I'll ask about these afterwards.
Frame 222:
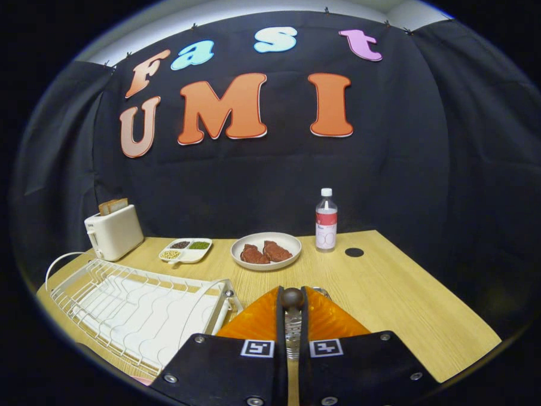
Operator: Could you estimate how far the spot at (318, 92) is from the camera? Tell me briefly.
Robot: Its depth is about 54.9 centimetres.
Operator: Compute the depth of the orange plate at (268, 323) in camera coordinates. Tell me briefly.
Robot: 8.8 centimetres from the camera.
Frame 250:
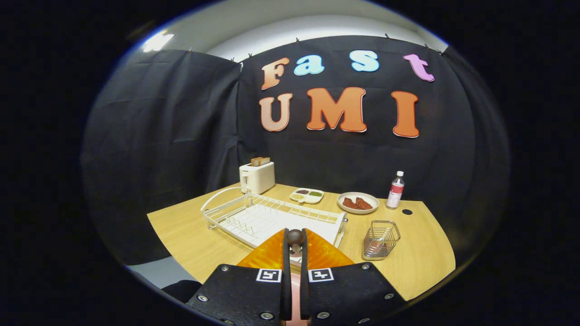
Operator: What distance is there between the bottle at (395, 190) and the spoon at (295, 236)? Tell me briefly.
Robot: 58.1 centimetres or so.
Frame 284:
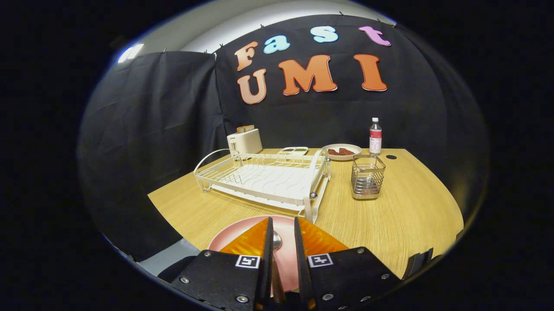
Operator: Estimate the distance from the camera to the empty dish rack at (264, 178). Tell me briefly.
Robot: That's 47.0 centimetres.
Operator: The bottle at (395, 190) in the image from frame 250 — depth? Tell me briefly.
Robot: Around 51.1 centimetres.
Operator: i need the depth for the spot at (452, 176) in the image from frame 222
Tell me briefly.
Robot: Approximately 52.4 centimetres.
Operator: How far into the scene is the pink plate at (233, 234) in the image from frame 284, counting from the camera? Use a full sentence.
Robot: The camera is 21.6 centimetres from the pink plate at (233, 234) in the image from frame 284.
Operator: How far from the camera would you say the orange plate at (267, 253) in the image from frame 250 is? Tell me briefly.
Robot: I'd say 8.9 centimetres.
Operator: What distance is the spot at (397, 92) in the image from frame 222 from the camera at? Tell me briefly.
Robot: Looks like 50.7 centimetres.
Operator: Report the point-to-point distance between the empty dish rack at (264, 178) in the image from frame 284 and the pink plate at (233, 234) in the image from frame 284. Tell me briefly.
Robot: It's about 27.0 centimetres.
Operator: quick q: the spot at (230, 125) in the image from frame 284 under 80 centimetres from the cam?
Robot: No.
